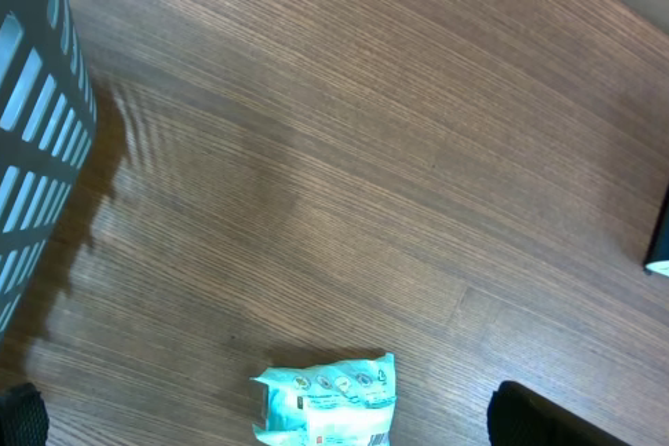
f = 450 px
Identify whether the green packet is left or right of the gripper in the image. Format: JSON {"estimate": "right"}
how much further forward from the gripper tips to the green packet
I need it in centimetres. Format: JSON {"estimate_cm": 16.1}
